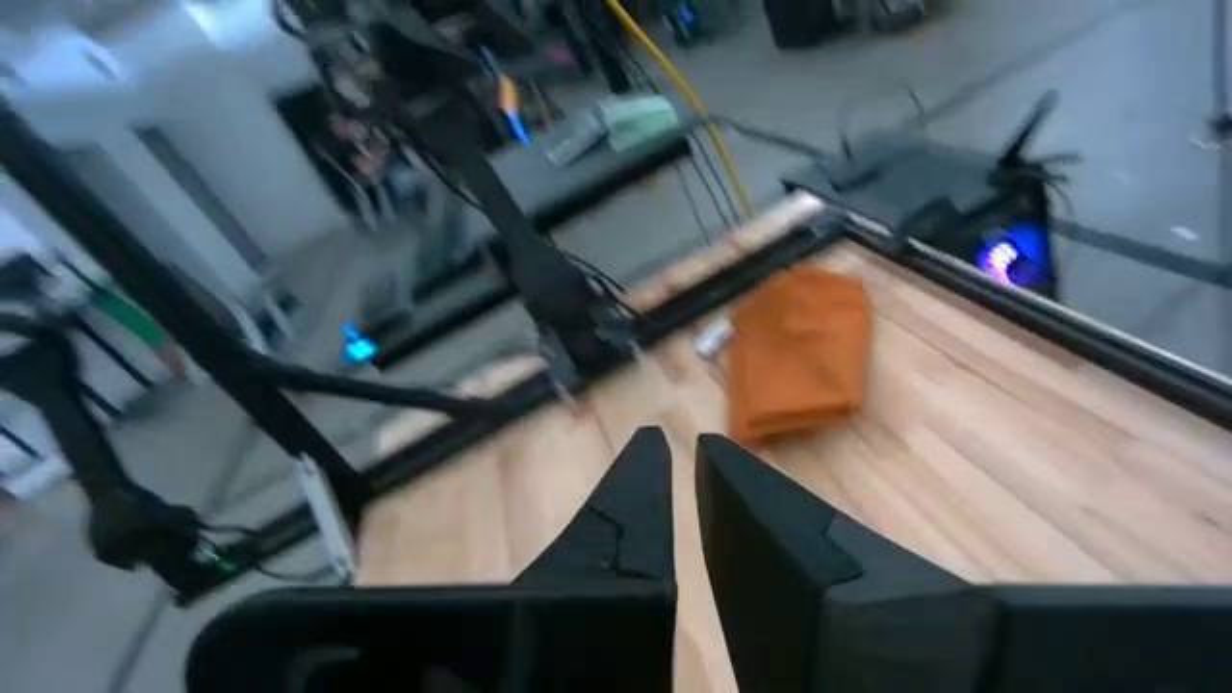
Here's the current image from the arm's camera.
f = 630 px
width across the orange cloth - 15.1 centimeters
